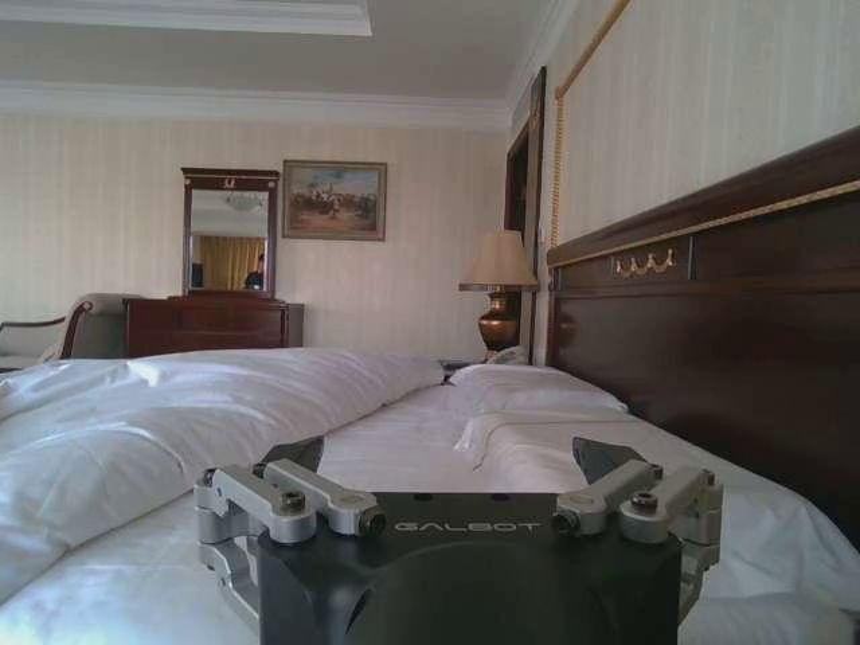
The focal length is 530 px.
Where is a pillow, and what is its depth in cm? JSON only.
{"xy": [488, 389], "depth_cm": 170.8}
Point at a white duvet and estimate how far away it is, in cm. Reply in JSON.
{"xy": [105, 440], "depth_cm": 78.8}
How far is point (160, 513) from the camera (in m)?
0.826
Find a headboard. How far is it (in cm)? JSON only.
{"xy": [708, 308], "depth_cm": 109.9}
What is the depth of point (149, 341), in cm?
365.1
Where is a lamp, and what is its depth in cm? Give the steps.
Location: (500, 272)
Edges: (481, 237), (516, 335)
Apparent size = √((516 - 481)² + (335 - 237)²) = 104 px
True size ≈ 55.7 cm
Depth = focal length · true size / apparent size = 530 · 55.7 / 104 = 283.9 cm
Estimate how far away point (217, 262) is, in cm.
406.0
